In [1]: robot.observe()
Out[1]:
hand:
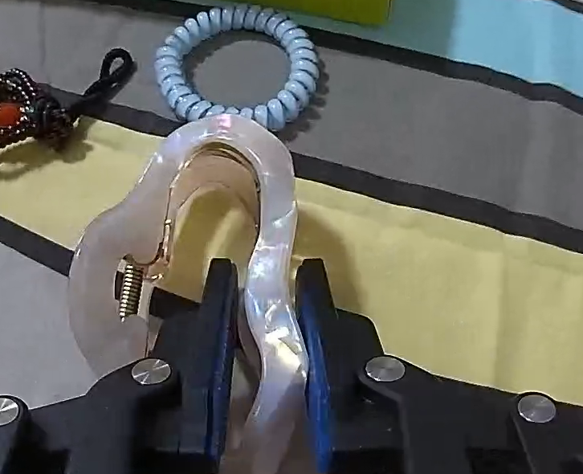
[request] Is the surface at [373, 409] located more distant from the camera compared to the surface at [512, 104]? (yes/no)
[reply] No.
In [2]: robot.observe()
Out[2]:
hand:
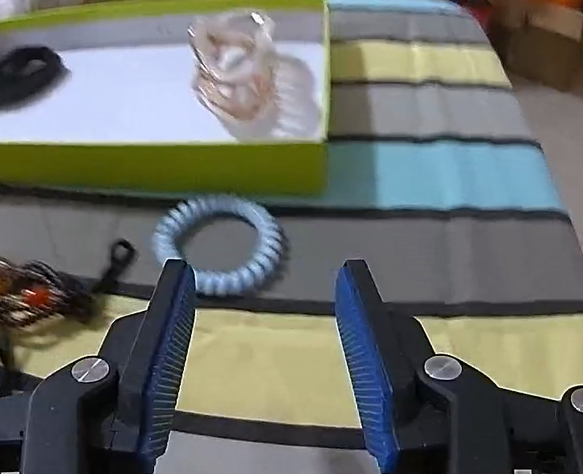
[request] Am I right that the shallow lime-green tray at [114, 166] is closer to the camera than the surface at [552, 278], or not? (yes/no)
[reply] No.
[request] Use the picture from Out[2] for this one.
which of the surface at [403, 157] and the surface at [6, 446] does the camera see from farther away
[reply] The surface at [403, 157].
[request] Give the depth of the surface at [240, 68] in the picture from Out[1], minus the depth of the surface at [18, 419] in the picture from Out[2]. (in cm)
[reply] 8.9 cm.
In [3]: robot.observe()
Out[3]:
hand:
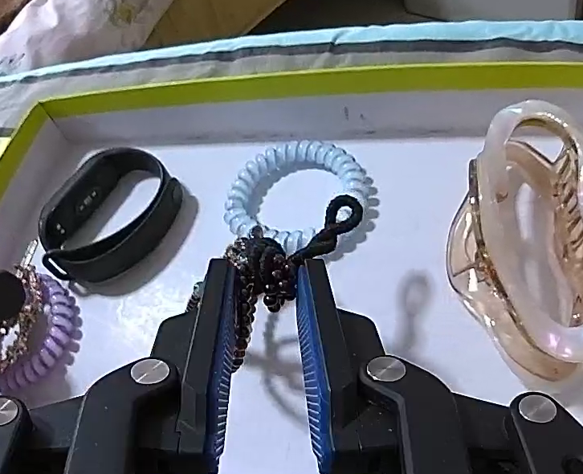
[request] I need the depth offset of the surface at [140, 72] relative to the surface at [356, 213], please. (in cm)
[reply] Roughly 9.8 cm.
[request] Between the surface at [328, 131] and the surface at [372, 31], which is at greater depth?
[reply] The surface at [372, 31].
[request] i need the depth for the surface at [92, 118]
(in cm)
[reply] Roughly 22.7 cm.
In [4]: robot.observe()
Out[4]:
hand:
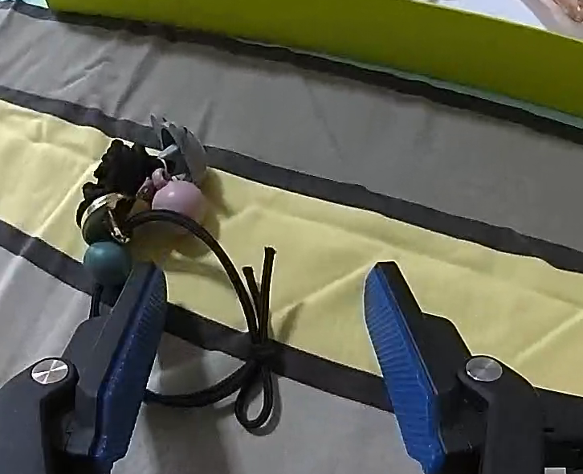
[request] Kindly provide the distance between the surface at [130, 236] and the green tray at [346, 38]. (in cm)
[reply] Roughly 9.8 cm.
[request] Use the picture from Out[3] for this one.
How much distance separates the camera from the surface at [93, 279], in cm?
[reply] Roughly 19.0 cm.
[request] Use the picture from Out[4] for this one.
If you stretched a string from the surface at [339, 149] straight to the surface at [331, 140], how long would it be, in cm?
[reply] Roughly 0.5 cm.
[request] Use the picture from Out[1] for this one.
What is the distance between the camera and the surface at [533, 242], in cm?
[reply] Roughly 13.6 cm.
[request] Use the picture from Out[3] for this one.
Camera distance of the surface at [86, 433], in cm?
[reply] Roughly 6.3 cm.
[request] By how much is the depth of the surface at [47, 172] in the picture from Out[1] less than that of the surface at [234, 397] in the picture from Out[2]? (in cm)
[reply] 2.3 cm.
